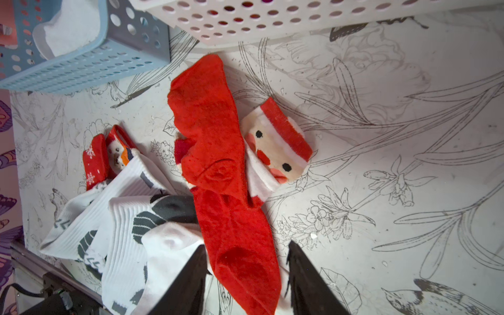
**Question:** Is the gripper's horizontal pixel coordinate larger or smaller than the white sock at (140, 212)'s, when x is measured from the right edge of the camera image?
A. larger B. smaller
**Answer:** B

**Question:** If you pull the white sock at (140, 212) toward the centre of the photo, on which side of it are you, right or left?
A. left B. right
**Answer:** B

